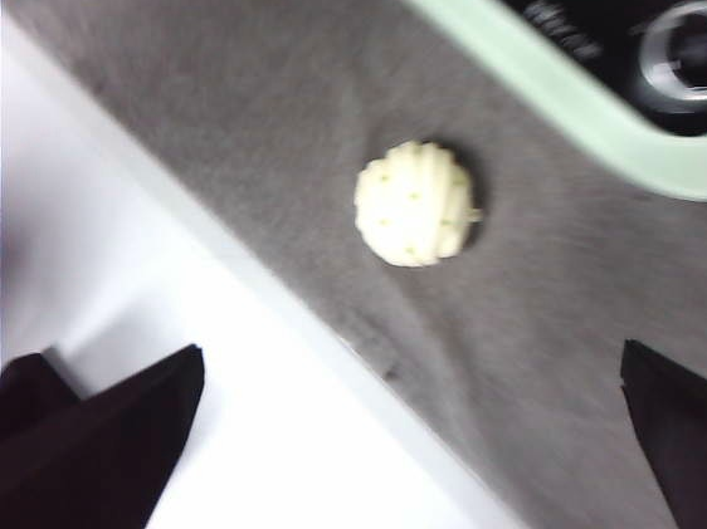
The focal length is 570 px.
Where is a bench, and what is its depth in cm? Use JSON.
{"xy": [228, 91], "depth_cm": 29.5}
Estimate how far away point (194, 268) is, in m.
0.299
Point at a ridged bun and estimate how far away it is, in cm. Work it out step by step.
Position in the image: (415, 204)
Edges: (358, 230), (471, 180)
Size in the image = √((471 - 358)² + (230 - 180)²) = 124 px
Real size ≈ 5.6 cm
Distance from the camera = focal length · real size / size in the image = 570 · 5.6 / 124 = 25.7 cm
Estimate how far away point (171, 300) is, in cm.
30.2
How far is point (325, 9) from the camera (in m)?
0.285
